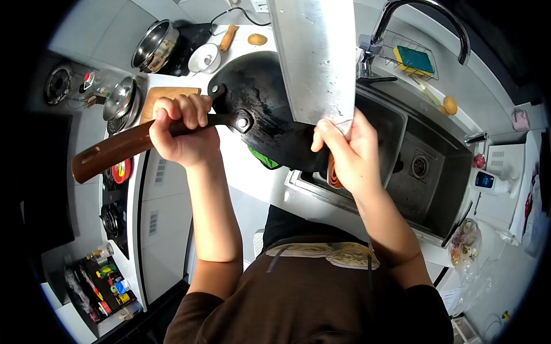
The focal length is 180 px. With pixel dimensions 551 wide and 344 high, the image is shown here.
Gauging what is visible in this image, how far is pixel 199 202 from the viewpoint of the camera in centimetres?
23.1

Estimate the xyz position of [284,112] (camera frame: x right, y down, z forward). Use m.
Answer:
(0.000, -0.083, 0.230)

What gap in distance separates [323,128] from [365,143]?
5.0 cm

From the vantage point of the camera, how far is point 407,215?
0.63 m

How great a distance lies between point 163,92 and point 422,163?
1.20 m

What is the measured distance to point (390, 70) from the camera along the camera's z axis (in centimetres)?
44.0

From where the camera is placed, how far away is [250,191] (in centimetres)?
55.5

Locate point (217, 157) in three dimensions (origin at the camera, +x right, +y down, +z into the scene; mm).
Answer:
(-94, -23, 236)

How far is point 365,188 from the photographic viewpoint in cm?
19.1

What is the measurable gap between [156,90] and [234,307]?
0.86 m

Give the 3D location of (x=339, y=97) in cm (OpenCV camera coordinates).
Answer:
(5.6, -7.8, 16.3)

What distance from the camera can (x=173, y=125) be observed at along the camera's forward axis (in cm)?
17.1

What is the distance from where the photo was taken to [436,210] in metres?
0.76

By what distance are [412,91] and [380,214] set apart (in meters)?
0.50

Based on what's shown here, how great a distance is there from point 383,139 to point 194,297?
707mm

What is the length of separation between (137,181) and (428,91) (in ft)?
4.38

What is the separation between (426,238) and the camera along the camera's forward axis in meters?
0.43

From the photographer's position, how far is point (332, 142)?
18.8 cm
